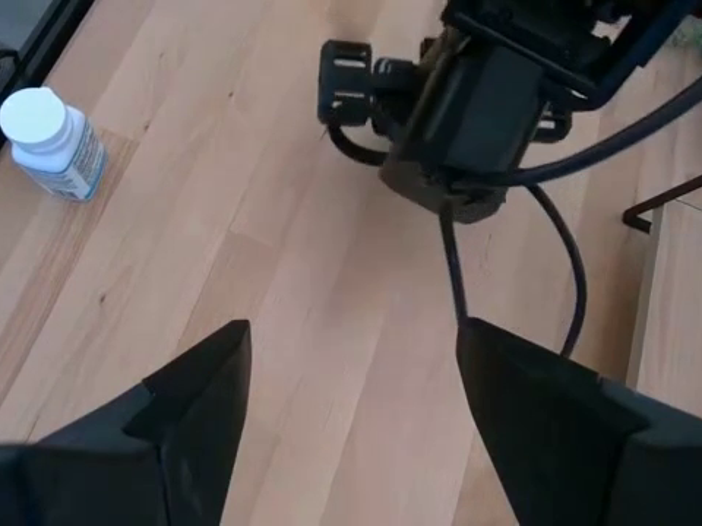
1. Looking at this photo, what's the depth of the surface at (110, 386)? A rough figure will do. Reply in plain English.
Seen from the camera, the surface at (110, 386) lies at a depth of 33 centimetres.
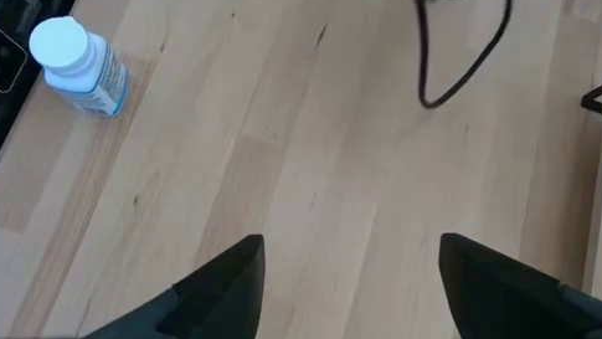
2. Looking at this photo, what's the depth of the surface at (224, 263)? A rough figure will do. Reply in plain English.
Seen from the camera, the surface at (224, 263) lies at a depth of 9 centimetres.
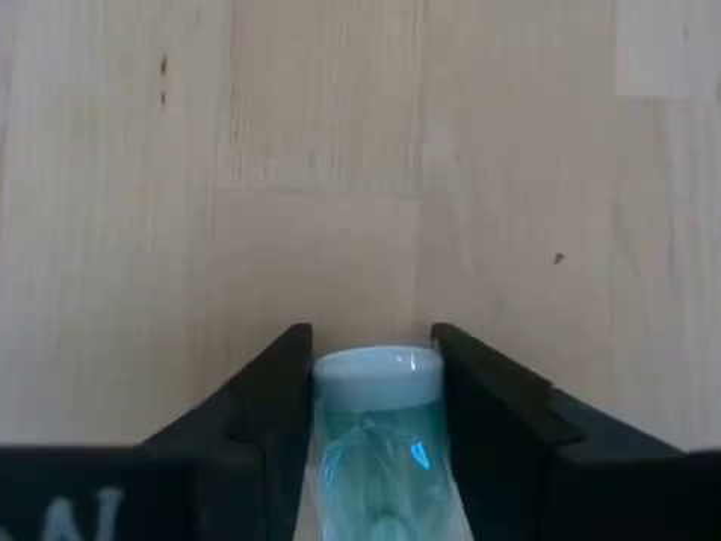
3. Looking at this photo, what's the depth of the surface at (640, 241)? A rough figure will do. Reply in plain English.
Seen from the camera, the surface at (640, 241) lies at a depth of 12 centimetres.
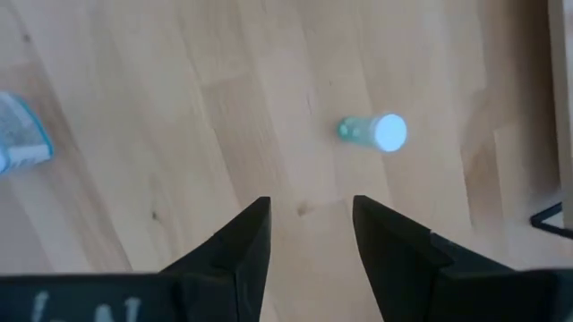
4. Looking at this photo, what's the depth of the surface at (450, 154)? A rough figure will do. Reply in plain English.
Seen from the camera, the surface at (450, 154) lies at a depth of 30 centimetres.
